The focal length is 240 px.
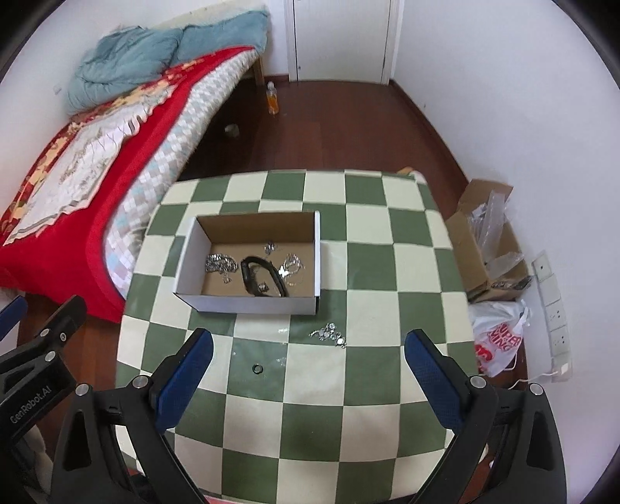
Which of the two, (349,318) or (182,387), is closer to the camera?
(182,387)

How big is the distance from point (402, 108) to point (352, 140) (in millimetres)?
737

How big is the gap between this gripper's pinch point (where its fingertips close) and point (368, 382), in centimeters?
20.1

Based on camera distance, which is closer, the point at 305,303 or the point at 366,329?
the point at 305,303

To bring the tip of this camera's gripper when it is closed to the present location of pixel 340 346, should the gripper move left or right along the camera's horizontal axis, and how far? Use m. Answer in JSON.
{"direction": "right", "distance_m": 0.041}

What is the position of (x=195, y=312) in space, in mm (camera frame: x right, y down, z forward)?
(-166, 72, 321)

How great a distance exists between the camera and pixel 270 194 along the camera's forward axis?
422 millimetres

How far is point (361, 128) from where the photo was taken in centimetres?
128.8

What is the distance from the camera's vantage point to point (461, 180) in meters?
1.025

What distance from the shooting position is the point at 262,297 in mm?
261

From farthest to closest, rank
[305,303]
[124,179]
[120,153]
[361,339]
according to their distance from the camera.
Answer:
1. [120,153]
2. [124,179]
3. [361,339]
4. [305,303]

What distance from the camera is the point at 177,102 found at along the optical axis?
602mm

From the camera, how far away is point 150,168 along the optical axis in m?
0.470

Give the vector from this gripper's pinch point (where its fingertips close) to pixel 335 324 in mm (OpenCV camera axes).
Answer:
(36, 45, 183)

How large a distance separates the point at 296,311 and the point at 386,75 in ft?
7.780

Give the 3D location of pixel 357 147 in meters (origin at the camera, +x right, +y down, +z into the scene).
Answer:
(0.270, -0.639, 1.188)

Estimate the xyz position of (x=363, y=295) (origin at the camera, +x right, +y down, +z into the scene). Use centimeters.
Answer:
(7.8, 4.5, 33.0)

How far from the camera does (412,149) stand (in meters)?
1.205

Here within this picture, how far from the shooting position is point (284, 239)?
36.6cm

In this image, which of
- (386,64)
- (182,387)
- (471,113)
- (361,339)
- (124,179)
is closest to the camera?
(182,387)

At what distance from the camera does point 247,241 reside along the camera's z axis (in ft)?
1.206

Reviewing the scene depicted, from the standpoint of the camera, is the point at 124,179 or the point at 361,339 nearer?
the point at 361,339

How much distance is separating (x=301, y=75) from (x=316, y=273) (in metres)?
2.240

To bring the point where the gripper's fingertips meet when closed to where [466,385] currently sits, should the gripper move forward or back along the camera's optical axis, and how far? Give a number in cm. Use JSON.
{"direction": "back", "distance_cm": 6.7}

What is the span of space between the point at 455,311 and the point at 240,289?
0.328 metres

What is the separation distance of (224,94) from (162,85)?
490 mm

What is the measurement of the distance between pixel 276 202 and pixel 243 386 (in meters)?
0.303
